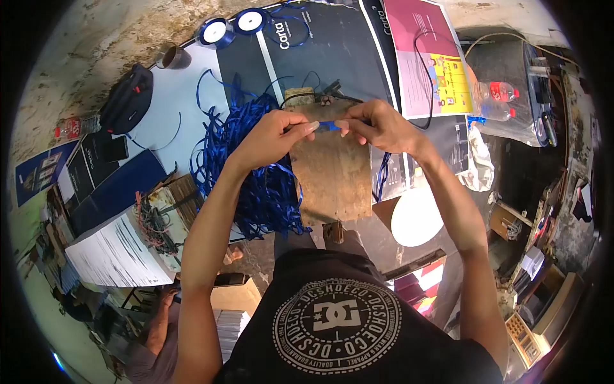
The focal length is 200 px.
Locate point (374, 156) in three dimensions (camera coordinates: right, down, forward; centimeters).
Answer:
(18.0, -9.2, 49.3)

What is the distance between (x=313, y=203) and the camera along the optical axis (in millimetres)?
403

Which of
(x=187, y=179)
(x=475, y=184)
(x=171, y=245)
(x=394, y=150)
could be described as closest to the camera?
(x=394, y=150)

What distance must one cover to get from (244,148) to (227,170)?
40mm

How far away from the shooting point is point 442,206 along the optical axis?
0.903ft

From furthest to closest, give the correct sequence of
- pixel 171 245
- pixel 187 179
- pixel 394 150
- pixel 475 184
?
pixel 475 184 > pixel 187 179 > pixel 171 245 > pixel 394 150

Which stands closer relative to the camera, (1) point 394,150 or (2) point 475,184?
(1) point 394,150

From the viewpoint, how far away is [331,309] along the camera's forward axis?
0.273 meters

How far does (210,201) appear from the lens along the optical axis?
0.257 meters

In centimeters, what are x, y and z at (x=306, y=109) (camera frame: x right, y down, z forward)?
(0.0, -15.0, 33.9)

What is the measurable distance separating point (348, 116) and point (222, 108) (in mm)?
317

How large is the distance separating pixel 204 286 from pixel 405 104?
60.4 centimetres

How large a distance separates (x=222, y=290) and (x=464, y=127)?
2071 millimetres

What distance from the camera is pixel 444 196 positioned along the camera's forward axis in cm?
25.6

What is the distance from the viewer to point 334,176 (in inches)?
15.24

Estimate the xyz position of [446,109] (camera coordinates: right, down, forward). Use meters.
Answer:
(0.423, -0.247, 0.442)

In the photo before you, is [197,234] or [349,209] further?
[349,209]

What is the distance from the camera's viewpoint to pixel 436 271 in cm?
181.3

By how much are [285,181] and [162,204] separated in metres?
0.302

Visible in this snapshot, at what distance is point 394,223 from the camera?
0.867 metres

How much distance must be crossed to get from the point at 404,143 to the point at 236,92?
15.02 inches

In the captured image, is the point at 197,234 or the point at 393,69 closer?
the point at 197,234

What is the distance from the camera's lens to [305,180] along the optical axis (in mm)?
387
